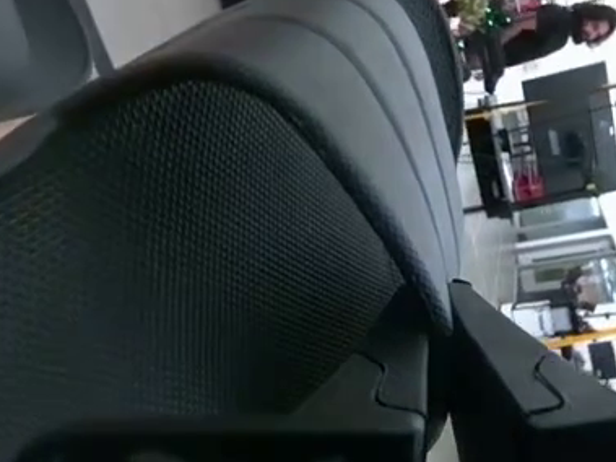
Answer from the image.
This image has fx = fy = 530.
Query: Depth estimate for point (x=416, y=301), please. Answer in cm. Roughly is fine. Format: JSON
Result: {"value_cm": 9}
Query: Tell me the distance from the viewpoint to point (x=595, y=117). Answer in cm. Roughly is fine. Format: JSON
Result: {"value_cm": 219}
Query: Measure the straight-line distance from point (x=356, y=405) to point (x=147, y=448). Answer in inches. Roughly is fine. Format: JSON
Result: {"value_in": 1}
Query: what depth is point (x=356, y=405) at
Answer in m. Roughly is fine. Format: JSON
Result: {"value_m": 0.06}
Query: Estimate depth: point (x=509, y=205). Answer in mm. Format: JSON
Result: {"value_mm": 2442}
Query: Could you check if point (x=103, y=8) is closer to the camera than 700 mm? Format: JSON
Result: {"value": false}
